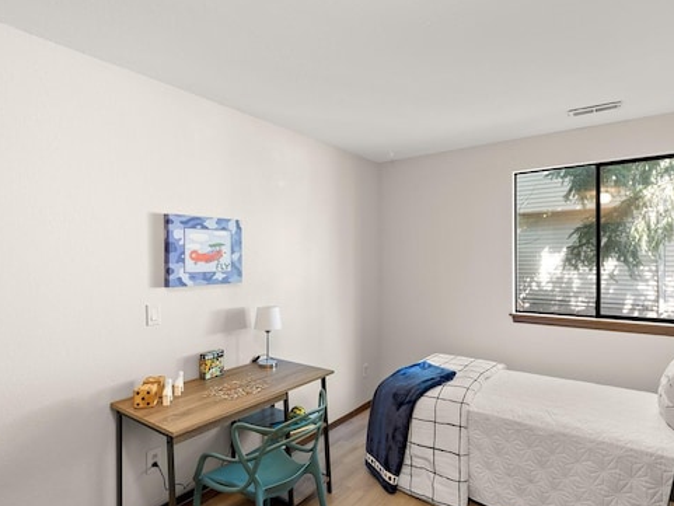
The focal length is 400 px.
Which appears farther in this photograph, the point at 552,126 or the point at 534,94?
the point at 552,126

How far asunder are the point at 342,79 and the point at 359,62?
21cm

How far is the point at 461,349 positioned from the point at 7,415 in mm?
3210

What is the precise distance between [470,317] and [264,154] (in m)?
2.28

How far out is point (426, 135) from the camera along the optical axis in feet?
10.7

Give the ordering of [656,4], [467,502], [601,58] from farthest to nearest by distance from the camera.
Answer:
[467,502] → [601,58] → [656,4]

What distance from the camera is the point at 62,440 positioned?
73.7 inches

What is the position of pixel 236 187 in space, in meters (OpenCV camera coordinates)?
(-0.68, -0.44, 2.72)

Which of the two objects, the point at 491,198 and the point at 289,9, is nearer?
the point at 289,9

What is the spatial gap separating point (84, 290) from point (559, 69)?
106 inches

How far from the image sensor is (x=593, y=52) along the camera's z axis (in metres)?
1.94

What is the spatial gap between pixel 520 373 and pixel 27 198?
329 cm

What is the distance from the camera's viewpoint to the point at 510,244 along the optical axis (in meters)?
3.41

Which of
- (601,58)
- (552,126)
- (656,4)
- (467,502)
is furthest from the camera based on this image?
(552,126)

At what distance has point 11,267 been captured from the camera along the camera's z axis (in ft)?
5.74

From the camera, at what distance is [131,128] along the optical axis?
217 cm

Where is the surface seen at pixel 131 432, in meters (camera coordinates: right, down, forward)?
(-1.11, 0.97, 2.14)

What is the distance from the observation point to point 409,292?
13.1 feet

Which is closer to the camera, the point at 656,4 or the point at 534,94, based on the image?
the point at 656,4

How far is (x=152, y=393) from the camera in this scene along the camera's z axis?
6.57ft

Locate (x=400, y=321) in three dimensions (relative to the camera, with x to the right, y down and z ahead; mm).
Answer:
(647, 706, 4054)

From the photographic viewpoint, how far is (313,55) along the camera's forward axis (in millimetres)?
1967

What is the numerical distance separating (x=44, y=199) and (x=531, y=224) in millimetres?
3422
